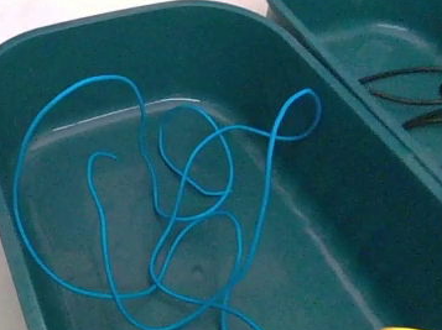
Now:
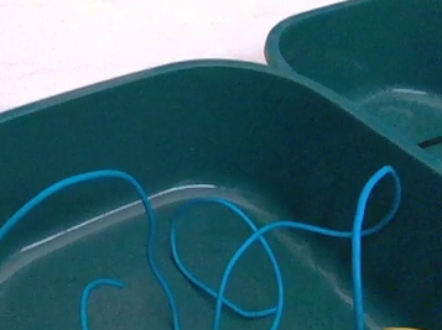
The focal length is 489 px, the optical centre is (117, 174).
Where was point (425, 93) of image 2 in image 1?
[406, 30]
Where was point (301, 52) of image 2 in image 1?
out of view
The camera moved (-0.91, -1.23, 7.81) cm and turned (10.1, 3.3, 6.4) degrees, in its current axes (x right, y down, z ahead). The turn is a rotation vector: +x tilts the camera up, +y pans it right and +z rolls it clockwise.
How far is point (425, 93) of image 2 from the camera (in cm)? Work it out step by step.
Same point in image 1: (406, 30)
Lens distortion: too large to triangulate
Depth ≈ 29.4 cm
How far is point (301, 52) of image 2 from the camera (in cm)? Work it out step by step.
Same point in image 1: out of view, so can't triangulate
Depth ≈ 25.0 cm
